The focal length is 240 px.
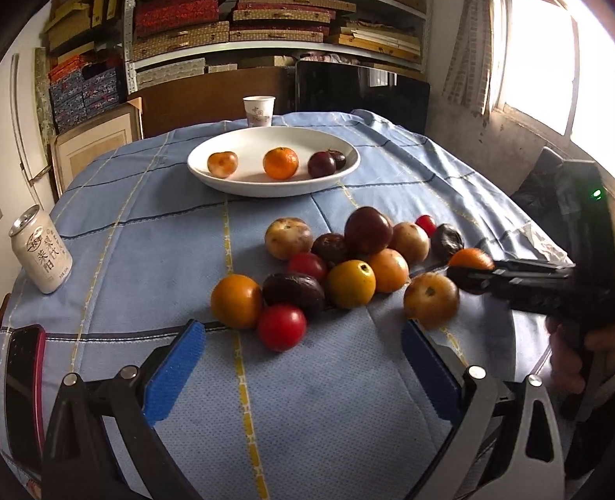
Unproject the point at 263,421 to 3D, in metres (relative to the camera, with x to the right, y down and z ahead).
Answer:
(-0.026, 0.102, 0.116)

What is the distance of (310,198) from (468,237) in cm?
21.5

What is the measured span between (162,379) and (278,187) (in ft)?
0.710

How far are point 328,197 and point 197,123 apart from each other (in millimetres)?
1172

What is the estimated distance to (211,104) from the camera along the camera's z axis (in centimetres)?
104.9

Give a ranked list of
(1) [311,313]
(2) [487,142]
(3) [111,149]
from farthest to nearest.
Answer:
(2) [487,142]
(3) [111,149]
(1) [311,313]

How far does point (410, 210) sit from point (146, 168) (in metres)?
0.463

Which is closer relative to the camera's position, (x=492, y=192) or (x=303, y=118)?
(x=492, y=192)

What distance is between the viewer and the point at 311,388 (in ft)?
0.442

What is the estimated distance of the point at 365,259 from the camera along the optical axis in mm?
196

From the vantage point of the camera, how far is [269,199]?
289 mm

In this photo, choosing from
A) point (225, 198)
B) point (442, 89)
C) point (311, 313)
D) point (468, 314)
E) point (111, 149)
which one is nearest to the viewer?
point (311, 313)

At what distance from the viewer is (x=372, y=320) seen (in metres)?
0.177

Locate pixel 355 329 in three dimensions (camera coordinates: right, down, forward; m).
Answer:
(0.036, 0.059, 0.171)

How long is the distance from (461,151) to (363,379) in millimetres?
1740

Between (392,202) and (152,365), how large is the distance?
31.4cm

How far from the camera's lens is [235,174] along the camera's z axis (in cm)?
33.1

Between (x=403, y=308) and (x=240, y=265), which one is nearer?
(x=403, y=308)

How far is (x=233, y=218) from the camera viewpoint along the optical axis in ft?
0.852

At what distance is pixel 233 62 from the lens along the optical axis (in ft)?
3.388

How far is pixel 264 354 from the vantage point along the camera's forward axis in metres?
0.151

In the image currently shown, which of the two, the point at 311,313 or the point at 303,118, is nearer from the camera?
the point at 311,313

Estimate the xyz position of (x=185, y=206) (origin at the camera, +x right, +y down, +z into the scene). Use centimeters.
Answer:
(-15.3, -5.6, 27.4)
